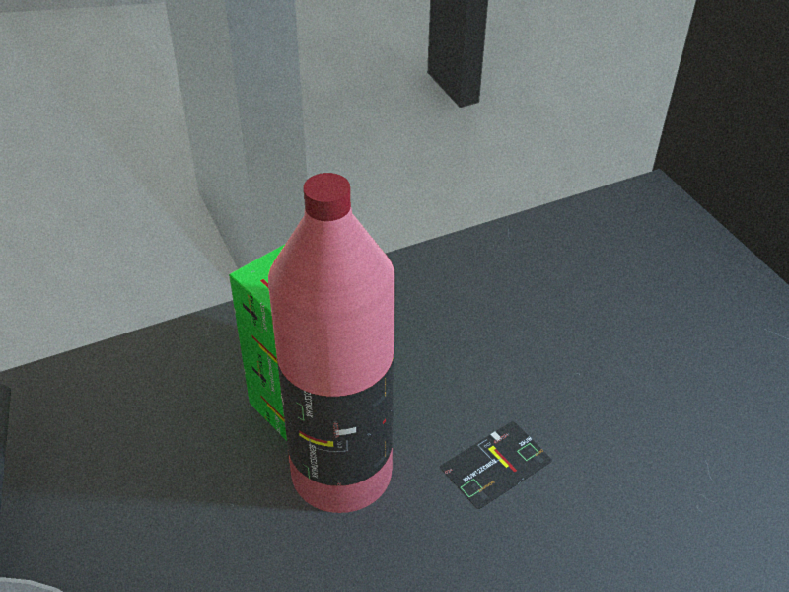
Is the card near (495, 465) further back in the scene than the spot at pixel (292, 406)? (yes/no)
Yes.
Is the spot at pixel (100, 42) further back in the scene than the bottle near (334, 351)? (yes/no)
Yes.
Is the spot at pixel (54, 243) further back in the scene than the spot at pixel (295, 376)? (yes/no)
Yes.
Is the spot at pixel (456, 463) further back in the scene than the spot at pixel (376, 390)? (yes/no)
Yes.
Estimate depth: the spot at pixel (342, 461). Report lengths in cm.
Roughly 71.9 centimeters.
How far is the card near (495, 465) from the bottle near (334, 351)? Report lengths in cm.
Roughly 24.6 centimeters.
